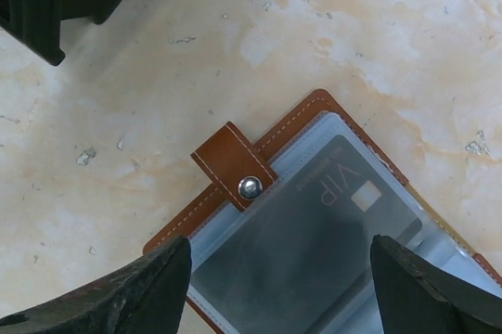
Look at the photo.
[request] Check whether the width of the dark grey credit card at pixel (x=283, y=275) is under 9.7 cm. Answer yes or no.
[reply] Yes
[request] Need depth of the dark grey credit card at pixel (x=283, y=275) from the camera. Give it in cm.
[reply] About 16.3 cm
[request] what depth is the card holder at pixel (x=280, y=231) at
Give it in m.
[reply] About 0.163 m
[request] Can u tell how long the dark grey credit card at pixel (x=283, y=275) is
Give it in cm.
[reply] About 8.6 cm
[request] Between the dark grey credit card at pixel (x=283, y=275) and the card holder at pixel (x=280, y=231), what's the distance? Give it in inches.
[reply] About 0.7 in
